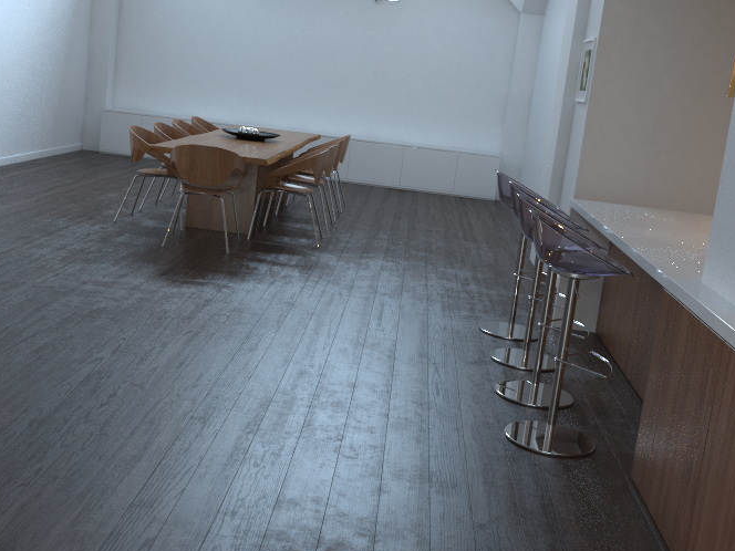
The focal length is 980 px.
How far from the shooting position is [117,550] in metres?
3.00

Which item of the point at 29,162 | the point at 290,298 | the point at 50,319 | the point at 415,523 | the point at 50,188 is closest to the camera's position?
the point at 415,523

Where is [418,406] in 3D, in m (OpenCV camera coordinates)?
(0.24, 0.62, 4.66)

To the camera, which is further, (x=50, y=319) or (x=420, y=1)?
(x=420, y=1)

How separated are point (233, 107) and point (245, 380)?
31.9 feet

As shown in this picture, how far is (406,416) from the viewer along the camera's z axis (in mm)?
4510

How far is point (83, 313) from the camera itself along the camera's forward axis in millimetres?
5516

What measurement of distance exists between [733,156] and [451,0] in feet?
33.9

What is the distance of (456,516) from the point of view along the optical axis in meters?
3.55

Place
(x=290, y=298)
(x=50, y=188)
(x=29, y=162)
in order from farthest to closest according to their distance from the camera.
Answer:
(x=29, y=162)
(x=50, y=188)
(x=290, y=298)

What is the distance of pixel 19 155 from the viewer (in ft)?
38.2

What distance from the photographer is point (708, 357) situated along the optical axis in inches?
130

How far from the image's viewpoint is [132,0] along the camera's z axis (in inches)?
539

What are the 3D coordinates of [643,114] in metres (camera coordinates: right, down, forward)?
(2.12, -1.24, 7.58)

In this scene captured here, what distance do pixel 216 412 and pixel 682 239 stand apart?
8.29 feet

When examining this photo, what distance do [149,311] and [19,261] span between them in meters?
1.40

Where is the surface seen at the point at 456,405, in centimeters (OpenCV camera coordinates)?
(43, 62, 475)

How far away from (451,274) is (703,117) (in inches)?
89.5

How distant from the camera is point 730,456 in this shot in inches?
118

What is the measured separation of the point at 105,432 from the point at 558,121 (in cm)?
556

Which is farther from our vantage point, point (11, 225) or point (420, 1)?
point (420, 1)

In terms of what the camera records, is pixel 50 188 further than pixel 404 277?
Yes

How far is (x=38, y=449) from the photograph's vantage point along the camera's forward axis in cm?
364
